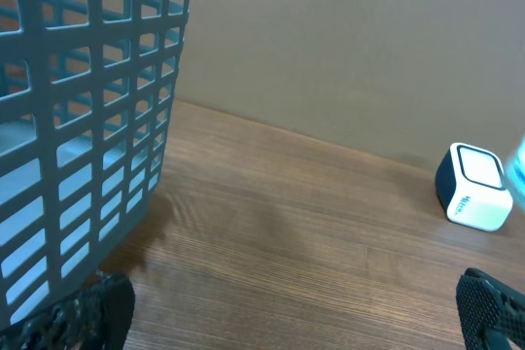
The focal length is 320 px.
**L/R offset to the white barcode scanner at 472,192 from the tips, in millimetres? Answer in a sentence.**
The sideways correction needed to align the end effector with the white barcode scanner at 472,192 is 254 mm right.

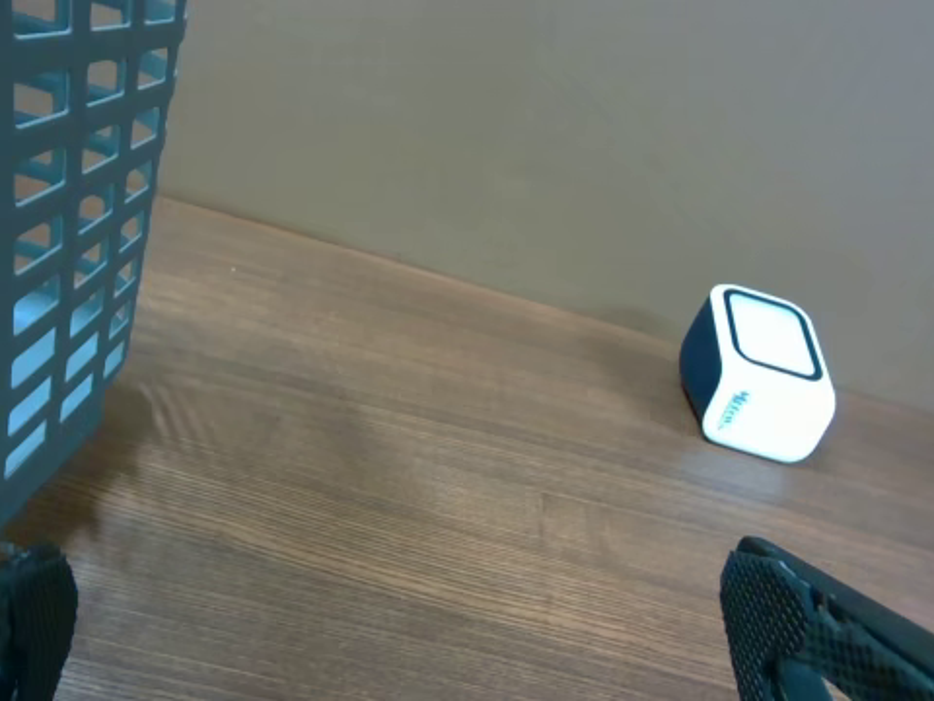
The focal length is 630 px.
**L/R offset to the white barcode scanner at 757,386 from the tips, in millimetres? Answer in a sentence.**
The sideways correction needed to align the end effector with the white barcode scanner at 757,386 is 256 mm right.

